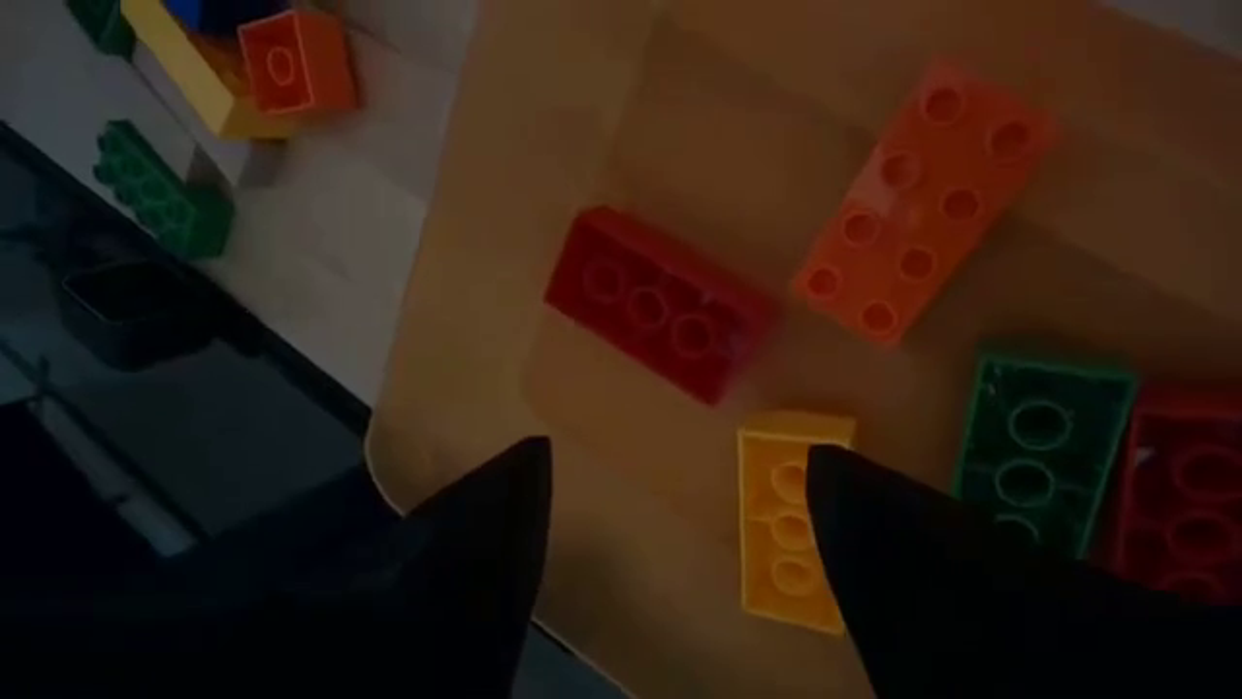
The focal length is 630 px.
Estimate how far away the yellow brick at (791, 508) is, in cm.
20.4
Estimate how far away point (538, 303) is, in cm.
23.3
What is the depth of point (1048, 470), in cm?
15.3
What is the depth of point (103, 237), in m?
0.33
